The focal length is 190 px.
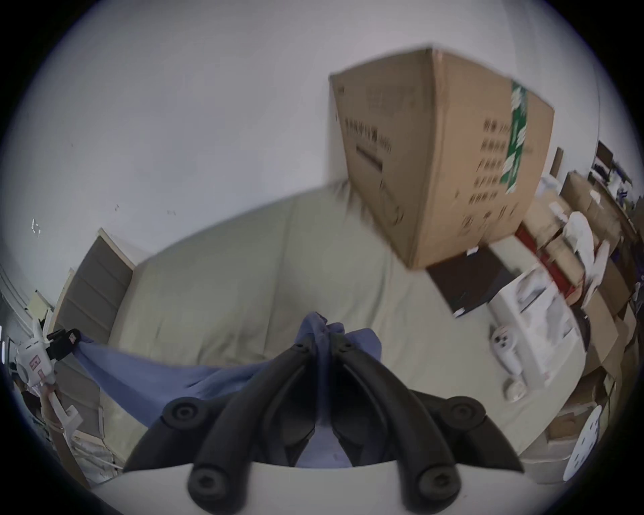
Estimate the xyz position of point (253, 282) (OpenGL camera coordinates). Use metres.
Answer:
(-0.213, -0.078, -0.566)

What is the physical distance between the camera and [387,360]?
35.1 cm

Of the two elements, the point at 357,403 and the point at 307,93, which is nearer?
the point at 357,403

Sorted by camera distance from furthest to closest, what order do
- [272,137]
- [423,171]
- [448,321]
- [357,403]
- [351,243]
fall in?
[272,137] → [351,243] → [448,321] → [423,171] → [357,403]

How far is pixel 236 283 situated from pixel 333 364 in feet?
1.87

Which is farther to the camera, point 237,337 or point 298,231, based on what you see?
point 298,231

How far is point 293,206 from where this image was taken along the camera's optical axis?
804mm

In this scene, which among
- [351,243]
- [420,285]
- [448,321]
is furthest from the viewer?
[351,243]

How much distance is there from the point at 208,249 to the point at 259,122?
581 millimetres

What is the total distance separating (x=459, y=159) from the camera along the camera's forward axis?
0.26 metres

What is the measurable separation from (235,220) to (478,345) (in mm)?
1012

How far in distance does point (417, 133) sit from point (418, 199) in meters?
0.14

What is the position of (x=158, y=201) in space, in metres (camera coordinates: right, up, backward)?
(-0.830, 0.288, -0.710)

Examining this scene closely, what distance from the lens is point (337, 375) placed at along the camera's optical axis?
0.08 meters

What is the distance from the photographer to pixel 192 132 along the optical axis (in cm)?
55.6

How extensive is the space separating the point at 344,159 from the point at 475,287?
29.29 inches

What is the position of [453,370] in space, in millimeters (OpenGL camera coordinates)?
(281, -241, -295)

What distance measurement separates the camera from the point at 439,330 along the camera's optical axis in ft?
1.19

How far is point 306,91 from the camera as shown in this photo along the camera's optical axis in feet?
1.84

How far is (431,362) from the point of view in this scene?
32.3cm

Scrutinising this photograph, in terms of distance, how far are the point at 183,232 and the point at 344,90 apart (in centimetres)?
102.6

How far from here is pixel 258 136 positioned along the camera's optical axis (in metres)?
0.66

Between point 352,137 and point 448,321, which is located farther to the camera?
point 352,137
